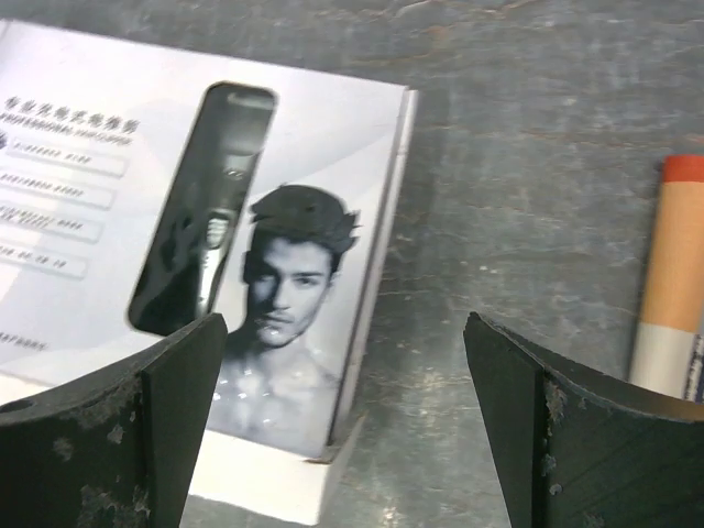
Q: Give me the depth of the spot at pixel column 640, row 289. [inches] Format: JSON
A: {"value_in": 11.2}
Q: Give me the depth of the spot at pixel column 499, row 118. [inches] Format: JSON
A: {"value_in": 11.9}
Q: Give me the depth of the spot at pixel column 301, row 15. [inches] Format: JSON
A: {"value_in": 12.6}
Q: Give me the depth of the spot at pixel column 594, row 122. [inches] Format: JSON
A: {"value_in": 11.6}
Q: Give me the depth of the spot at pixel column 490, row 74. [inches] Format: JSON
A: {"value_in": 12.0}
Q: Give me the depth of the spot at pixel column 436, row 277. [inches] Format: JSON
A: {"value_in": 11.7}
